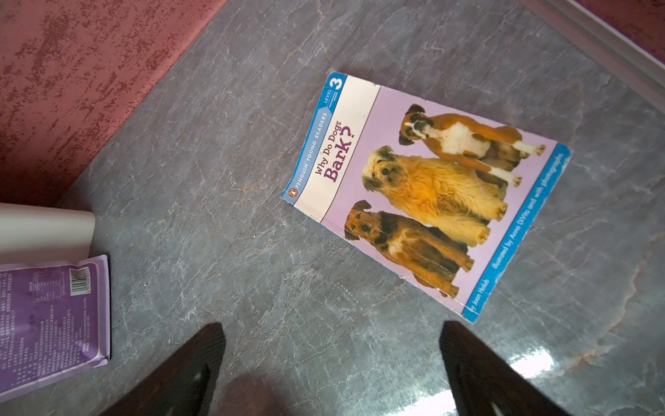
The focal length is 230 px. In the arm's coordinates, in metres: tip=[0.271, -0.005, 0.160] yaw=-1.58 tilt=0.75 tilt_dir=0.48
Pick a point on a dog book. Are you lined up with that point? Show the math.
Dog book: at (425, 190)
Where the gripper would land if lowered straight down: (390, 286)
Offset right in the image ≈ 0.037 m
Offset up in the image ≈ 0.085 m
Image right, in the arm's axes = (cos(yaw), sin(yaw)) = (cos(-1.58), sin(-1.58)) = (-0.009, -1.000)
Image up, in the arm's axes = (-sin(yaw), cos(yaw)) = (1.000, -0.009)
Move = offset right * image right + offset up * image up = 0.037 * (-0.009, -1.000) + 0.085 * (1.000, -0.009) = (0.085, -0.038) m
New position = tip + move = (0.271, -0.005) + (0.085, -0.038) = (0.356, -0.043) m
Distance to move = sqrt(0.085^2 + (-0.038)^2) = 0.093 m
Lined up (within 0.02 m)? 0.093 >= 0.02, so no
